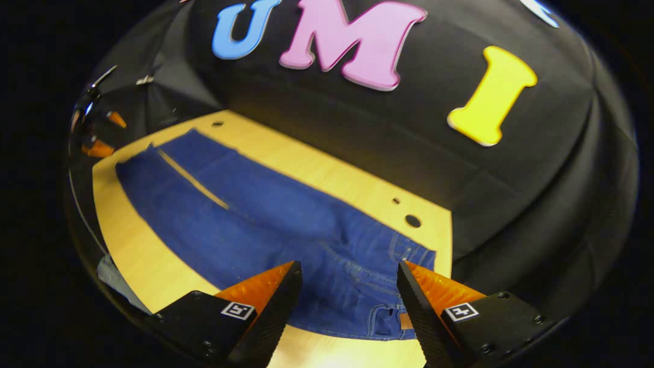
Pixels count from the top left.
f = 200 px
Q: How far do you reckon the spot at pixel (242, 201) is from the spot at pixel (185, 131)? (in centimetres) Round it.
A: 52
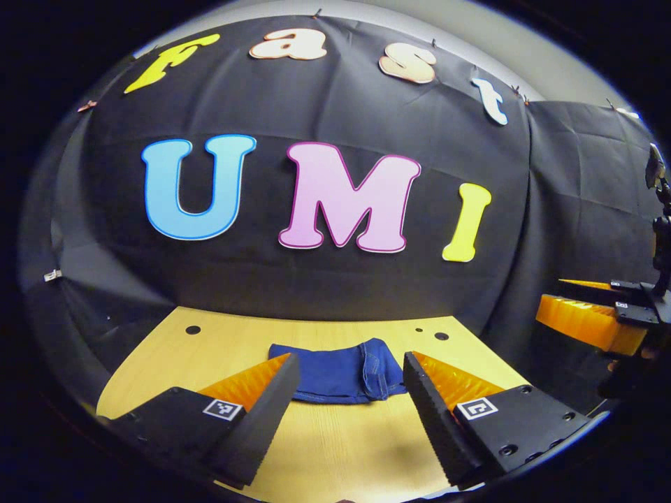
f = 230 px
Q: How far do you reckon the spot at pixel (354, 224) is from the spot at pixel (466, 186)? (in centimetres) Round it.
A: 39
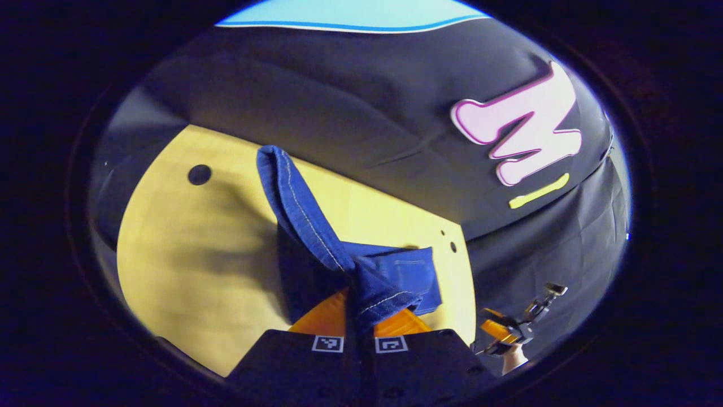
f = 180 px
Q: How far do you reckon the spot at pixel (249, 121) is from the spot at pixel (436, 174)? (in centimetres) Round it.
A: 41
